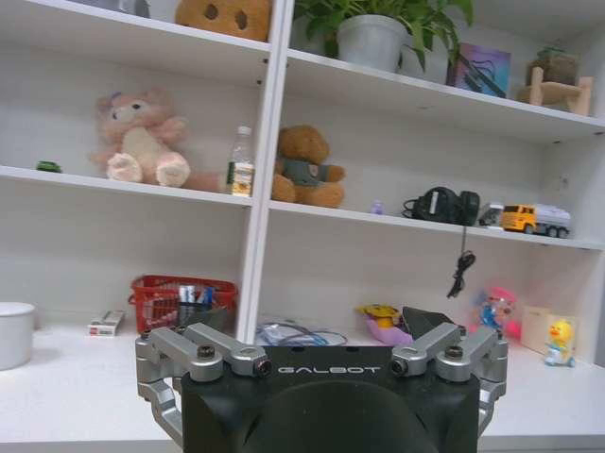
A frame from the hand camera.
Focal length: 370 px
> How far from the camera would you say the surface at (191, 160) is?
40.0 in
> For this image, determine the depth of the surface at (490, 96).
37.2 in
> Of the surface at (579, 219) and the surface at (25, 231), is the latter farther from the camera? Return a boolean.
false
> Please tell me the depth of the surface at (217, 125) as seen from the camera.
40.4 in
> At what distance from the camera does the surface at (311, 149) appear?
38.3 in
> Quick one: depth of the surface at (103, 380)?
24.2 in
